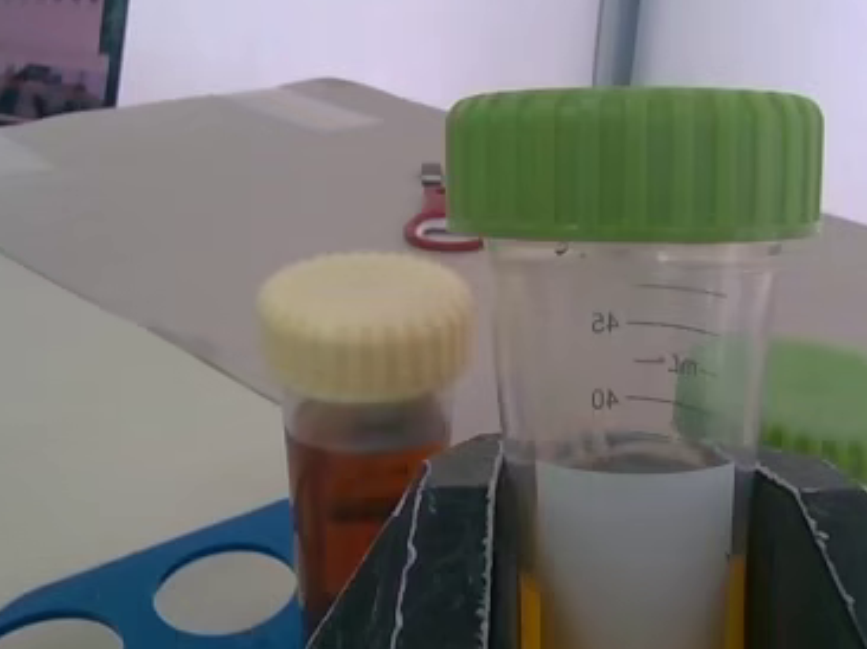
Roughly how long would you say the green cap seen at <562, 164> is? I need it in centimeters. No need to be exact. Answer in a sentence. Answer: Lengthwise, the green cap seen at <562, 164> comes in at around 3 centimetres.
